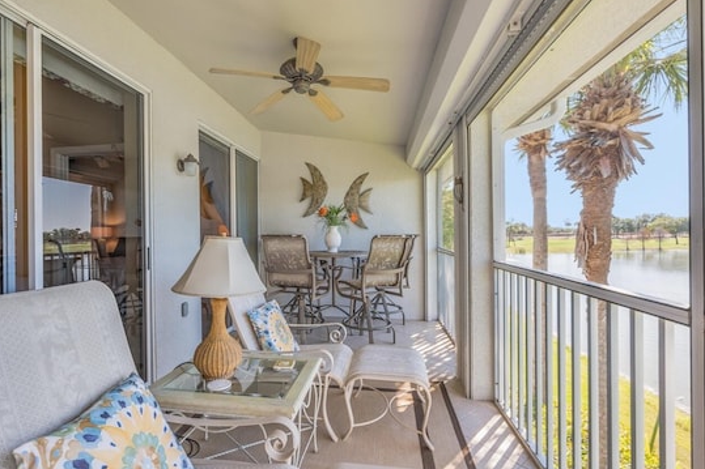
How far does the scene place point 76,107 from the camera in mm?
2115

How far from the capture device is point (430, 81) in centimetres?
291

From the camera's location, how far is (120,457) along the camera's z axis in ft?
3.02

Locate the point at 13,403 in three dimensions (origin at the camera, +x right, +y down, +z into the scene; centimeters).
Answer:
(-88, 44, 89)

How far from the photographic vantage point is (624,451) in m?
1.78

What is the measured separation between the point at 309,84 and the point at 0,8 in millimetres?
1742

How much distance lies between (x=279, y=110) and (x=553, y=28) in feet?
10.4

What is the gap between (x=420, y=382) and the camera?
2.12 metres

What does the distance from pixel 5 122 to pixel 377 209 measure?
4.27 metres

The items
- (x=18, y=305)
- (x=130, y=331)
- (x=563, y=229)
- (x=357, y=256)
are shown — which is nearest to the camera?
(x=18, y=305)

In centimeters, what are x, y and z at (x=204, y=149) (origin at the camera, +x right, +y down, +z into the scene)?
(-153, -87, 372)

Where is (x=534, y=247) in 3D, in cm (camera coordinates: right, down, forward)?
(114, 9, 240)

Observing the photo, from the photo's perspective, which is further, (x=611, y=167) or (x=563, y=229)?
(x=563, y=229)

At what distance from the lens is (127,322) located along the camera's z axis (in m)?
2.50

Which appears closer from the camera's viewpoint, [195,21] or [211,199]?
[195,21]

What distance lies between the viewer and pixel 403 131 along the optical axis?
185 inches

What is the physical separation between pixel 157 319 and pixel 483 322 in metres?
2.46

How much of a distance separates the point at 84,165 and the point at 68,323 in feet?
4.70

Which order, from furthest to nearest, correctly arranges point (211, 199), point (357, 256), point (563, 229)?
1. point (357, 256)
2. point (211, 199)
3. point (563, 229)

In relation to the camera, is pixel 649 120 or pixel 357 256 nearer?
pixel 649 120

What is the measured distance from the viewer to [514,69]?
2.07 m

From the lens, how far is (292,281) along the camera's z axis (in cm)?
415

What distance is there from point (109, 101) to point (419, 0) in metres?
2.05
